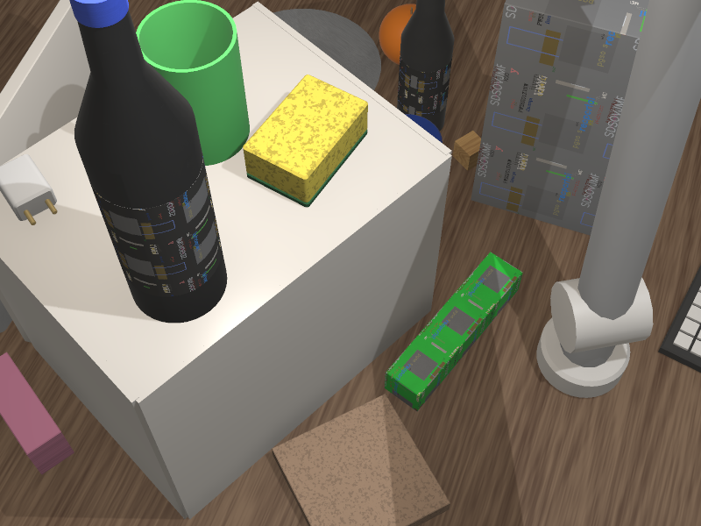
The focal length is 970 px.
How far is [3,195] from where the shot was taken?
2.619 feet

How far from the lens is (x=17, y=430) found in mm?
931

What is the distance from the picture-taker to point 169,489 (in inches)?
34.62

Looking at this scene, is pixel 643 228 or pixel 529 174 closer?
pixel 643 228

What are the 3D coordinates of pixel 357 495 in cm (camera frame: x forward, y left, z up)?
(93.1, -0.7, -22.2)

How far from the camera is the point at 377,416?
97.5 centimetres

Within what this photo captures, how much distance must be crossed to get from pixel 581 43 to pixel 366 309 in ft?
1.04

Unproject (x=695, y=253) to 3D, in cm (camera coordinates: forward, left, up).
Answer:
(110.4, -39.1, 1.0)

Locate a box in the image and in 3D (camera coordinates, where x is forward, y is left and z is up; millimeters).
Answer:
(452, 331), at (1006, -105, -71)

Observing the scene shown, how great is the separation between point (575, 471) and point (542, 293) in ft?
0.67

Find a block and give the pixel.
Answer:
(30, 419)

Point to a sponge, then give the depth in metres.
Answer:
(306, 140), 0.796 metres

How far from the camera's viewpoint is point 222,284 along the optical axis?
754 millimetres

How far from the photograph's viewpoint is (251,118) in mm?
862

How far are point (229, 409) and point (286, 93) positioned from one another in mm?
286

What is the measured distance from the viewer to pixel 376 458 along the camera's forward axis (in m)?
0.95

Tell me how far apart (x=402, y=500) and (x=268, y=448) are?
5.68 inches

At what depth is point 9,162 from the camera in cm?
80.6

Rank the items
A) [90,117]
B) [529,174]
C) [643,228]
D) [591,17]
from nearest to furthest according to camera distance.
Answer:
[90,117] → [643,228] → [591,17] → [529,174]

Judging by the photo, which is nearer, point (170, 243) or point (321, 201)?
point (170, 243)
